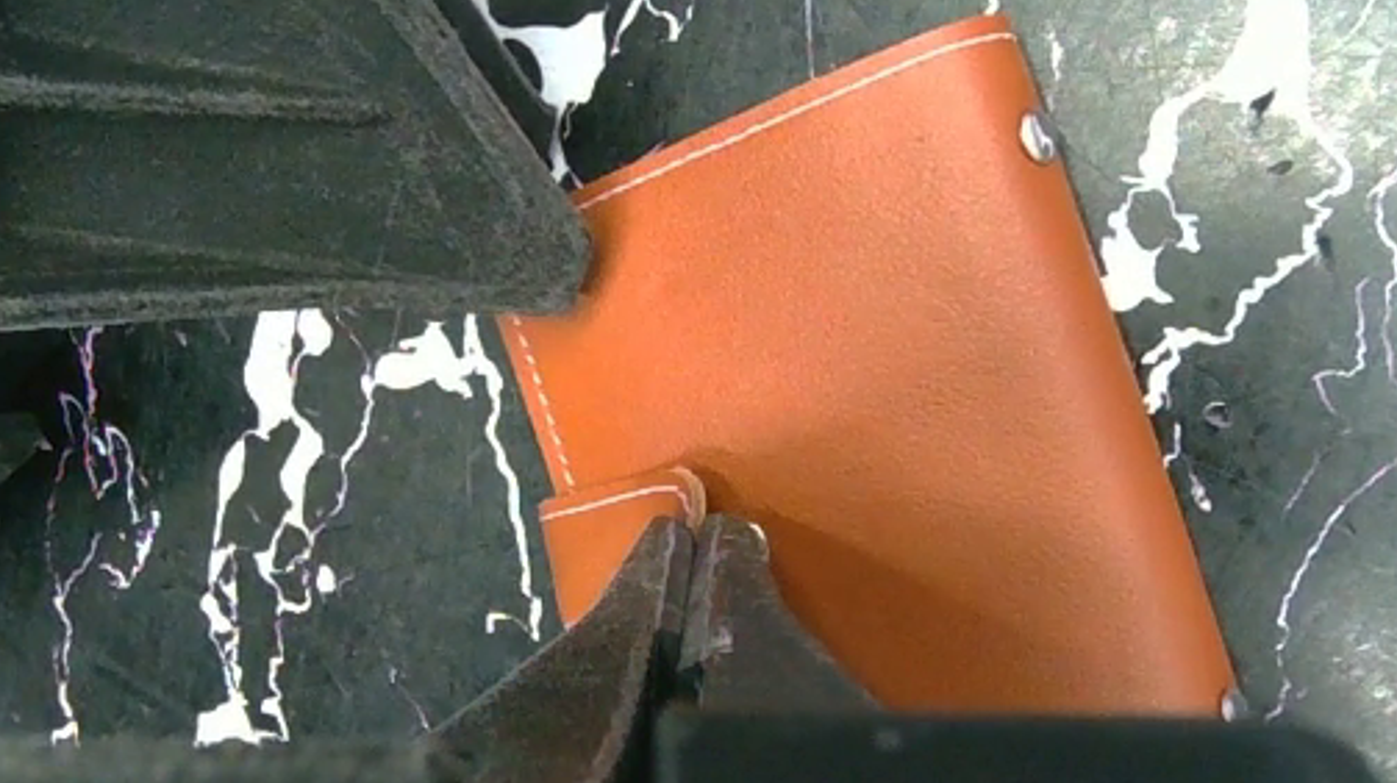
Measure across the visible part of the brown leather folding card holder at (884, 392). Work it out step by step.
True size: about 8.1 cm
Edges: (547, 546), (1127, 353)
Size in pixels = sqrt((1127 - 547)^2 + (546 - 353)^2) = 611 px
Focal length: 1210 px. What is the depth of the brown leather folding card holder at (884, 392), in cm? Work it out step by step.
Distance from the camera = focal length * true size / size in pixels = 1210 * 8.1 / 611 = 16.0 cm
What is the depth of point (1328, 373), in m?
0.14
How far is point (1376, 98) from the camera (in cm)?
13.8
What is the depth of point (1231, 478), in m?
0.15
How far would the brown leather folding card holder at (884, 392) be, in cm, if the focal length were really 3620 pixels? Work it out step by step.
Distance from the camera = focal length * true size / size in pixels = 3620 * 8.1 / 611 = 48.0 cm
